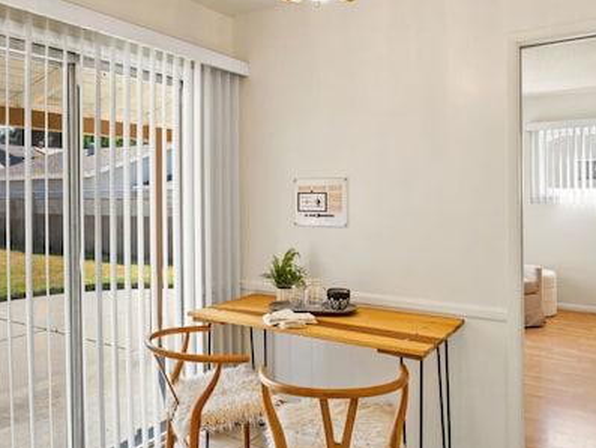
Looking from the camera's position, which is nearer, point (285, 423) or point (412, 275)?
point (285, 423)

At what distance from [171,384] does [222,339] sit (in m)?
0.88

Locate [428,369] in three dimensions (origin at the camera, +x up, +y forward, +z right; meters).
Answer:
(-0.76, 2.74, 0.69)

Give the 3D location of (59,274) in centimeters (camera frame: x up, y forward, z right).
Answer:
(-23, 238, -111)

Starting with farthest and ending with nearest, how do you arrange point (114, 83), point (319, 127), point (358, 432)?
point (319, 127), point (114, 83), point (358, 432)

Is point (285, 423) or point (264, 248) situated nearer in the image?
point (285, 423)

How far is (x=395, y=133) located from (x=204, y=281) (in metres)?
1.45

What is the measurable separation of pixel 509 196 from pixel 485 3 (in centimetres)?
97

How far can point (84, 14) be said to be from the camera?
2.31 metres

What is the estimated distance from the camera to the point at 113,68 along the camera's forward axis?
2511 mm

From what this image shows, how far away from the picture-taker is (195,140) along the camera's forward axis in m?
3.05

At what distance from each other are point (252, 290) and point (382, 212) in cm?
105

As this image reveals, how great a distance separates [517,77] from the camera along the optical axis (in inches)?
96.1

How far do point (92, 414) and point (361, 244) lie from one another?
1.63m

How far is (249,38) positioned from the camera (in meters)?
3.26

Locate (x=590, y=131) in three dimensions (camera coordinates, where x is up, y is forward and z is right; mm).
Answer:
(1083, 5862, 3419)

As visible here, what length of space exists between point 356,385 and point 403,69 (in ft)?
5.85

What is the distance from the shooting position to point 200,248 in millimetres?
3097

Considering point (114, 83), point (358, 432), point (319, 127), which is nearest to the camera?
point (358, 432)

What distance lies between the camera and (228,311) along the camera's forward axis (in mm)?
2836

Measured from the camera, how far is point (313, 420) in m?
2.20

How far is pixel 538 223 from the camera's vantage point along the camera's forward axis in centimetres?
634

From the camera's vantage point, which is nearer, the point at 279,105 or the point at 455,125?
the point at 455,125
